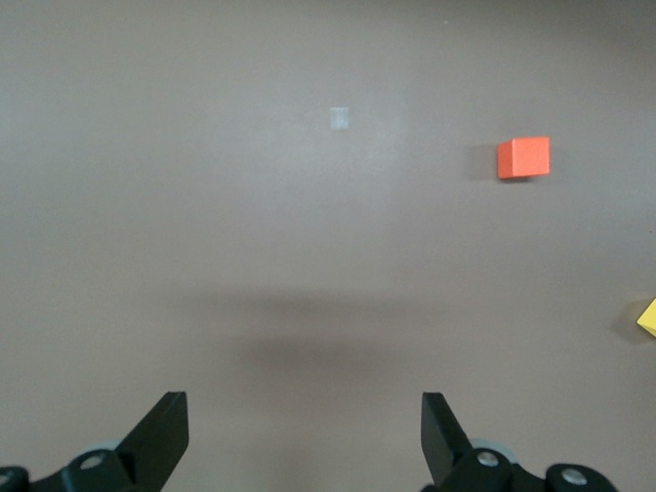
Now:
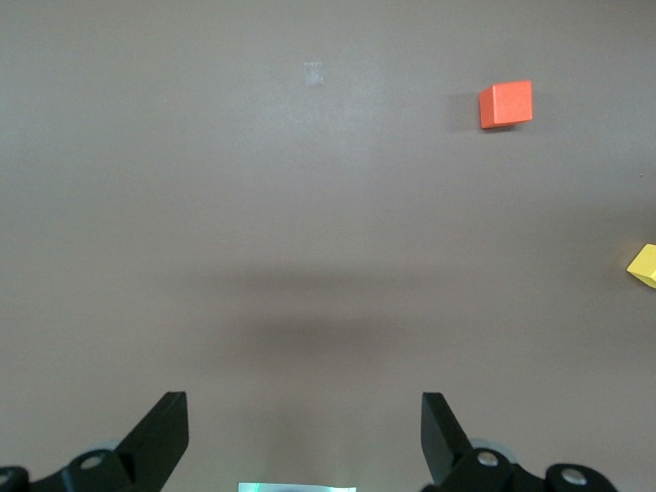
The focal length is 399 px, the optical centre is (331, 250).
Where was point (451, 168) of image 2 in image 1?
[468, 215]
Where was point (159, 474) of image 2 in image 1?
on the gripper
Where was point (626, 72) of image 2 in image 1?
[637, 133]
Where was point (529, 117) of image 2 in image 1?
[546, 171]
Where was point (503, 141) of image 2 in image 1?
[519, 192]
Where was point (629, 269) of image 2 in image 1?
[639, 321]
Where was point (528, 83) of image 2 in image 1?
[546, 139]
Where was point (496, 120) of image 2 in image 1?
[514, 172]
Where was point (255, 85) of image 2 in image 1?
[282, 126]
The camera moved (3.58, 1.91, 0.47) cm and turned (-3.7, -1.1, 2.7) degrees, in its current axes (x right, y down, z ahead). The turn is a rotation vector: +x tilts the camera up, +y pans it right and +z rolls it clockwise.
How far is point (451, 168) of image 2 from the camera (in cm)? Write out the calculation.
In image 1: (468, 215)
Lens distortion: small
With the camera's turn undone = (468, 215) rotated by (3.7, 1.1, -2.7) degrees = (475, 182)
Parallax in x = 475 - 451 = 24 px
Pixels from centre = 475 - 331 = 144 px
Depth = (focal length * move right - pixels from centre * move ahead) / parallax = (399 * 3.58 - 144 * 0.47) / 24 = (1428.42 - 67.68) / 24 = 1360.74 / 24 = 56.7 cm
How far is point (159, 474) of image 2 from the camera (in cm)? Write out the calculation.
In image 1: it moves with the camera, so can't triangulate
Depth by eye: about 12.4 cm
